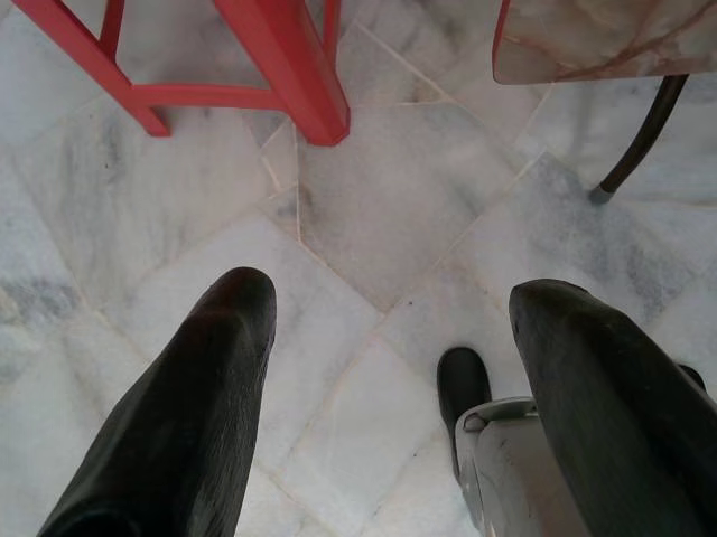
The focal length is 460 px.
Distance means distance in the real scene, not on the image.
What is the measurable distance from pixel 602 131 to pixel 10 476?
1.032 meters

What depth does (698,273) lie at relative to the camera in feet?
2.010

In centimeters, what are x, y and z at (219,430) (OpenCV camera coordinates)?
(-2.0, 2.3, 6.3)

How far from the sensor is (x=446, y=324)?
2.104 feet

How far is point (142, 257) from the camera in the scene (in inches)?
27.77

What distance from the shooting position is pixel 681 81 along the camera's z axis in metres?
0.471

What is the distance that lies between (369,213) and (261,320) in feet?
1.931

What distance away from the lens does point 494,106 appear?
669 millimetres

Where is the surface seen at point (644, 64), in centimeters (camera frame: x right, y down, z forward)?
(24.2, -17.2, 38.2)

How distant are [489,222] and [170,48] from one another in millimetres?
580

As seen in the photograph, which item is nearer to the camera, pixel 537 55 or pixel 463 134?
pixel 537 55

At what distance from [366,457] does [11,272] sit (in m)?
0.639

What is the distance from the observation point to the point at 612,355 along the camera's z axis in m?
0.068

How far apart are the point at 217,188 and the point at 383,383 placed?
38.7cm

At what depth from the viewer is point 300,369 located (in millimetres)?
657

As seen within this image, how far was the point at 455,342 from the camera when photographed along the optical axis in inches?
25.09

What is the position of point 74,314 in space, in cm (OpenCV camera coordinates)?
(-45.2, 7.7, 71.1)

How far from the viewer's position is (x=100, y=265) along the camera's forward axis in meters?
0.714

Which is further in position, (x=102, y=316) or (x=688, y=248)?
(x=102, y=316)

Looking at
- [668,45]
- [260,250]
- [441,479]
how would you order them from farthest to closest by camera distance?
[260,250]
[441,479]
[668,45]

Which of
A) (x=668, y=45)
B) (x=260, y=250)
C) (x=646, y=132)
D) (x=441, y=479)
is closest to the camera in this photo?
(x=668, y=45)

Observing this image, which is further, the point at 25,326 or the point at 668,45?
the point at 25,326

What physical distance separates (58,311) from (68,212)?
16.1 centimetres
